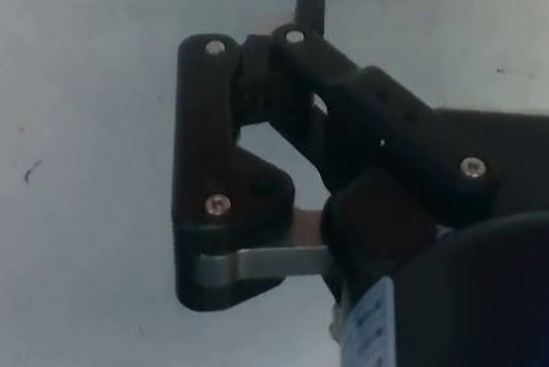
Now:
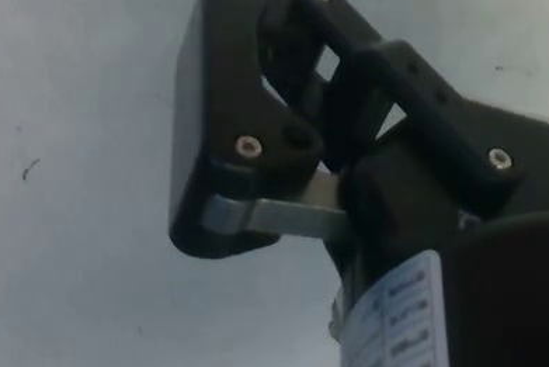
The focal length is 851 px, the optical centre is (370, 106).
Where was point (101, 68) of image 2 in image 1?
[104, 69]
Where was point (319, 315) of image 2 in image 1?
[321, 317]
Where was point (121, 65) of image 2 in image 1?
[124, 66]
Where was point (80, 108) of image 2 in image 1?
[83, 109]
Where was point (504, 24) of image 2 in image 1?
[506, 26]
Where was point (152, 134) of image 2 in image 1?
[154, 135]
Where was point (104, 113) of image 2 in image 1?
[107, 114]
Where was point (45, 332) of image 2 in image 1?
[47, 332]
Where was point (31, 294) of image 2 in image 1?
[33, 294]
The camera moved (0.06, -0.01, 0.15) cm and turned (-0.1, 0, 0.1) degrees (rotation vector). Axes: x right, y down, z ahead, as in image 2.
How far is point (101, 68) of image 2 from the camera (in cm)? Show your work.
In image 1: (104, 69)
Lens distortion: small
Corrected for the turn = (104, 69) rotated by (0.1, 0, -0.1) degrees = (104, 68)
Parallax in x = 104 - 101 = 3 px, too small to triangulate
Depth ≈ 37.4 cm
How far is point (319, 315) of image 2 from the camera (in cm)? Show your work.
In image 1: (321, 317)
Lens distortion: small
Corrected for the turn = (321, 317) rotated by (0.1, 0, -0.1) degrees = (321, 316)
Parallax in x = 321 - 319 = 2 px, too small to triangulate
Depth ≈ 48.4 cm
